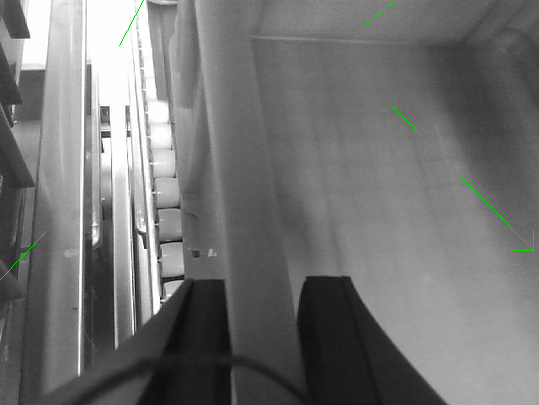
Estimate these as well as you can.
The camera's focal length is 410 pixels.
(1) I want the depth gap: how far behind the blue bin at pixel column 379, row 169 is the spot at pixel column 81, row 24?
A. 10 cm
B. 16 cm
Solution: B
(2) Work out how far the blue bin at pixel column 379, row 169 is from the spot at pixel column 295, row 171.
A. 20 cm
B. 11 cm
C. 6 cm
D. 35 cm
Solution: C
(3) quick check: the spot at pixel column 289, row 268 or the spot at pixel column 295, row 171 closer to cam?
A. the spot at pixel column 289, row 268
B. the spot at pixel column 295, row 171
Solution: B
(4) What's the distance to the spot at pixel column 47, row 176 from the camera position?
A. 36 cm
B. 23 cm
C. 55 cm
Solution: A
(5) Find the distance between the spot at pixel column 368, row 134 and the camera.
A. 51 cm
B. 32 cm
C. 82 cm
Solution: B
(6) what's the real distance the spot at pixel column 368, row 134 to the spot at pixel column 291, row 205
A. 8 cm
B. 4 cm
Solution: A
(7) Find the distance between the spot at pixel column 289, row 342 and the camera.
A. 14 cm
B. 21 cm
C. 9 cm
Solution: C
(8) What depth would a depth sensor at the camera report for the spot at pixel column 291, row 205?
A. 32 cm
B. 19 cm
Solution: A
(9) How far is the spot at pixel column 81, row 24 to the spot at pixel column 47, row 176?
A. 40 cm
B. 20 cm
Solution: B
